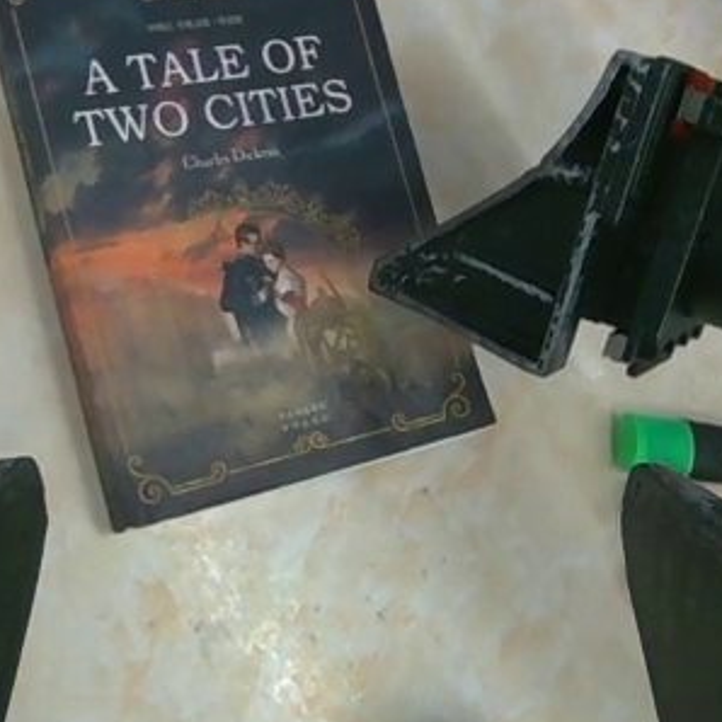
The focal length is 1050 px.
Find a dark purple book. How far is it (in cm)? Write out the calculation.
Pixel: (197, 66)
Endpoints: (44, 244), (415, 151)
Size in the image = sqrt((415 - 44)^2 + (244 - 151)^2) = 382 px
Actual size ≈ 14.9 cm
Depth = focal length * actual size / size in the image = 1050 * 14.9 / 382 = 41.0 cm
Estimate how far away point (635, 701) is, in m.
0.443
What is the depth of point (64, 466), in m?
0.364
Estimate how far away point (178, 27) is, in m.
0.391
